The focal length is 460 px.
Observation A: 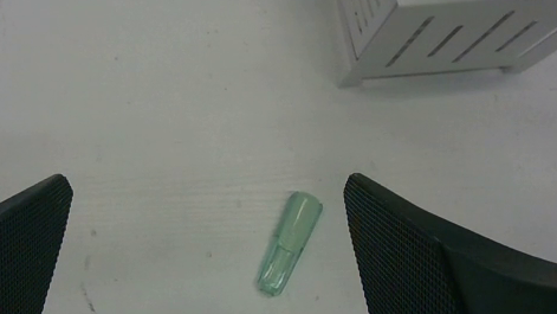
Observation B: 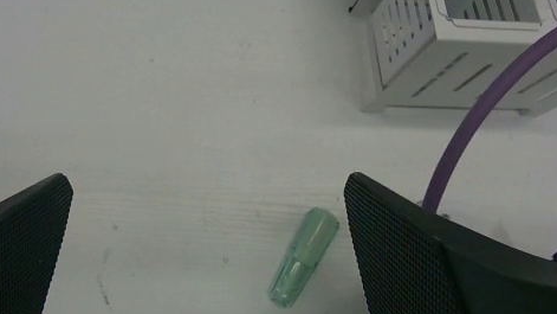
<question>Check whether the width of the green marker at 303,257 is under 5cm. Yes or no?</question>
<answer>Yes.</answer>
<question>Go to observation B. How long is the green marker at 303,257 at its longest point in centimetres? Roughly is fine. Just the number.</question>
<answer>8</answer>
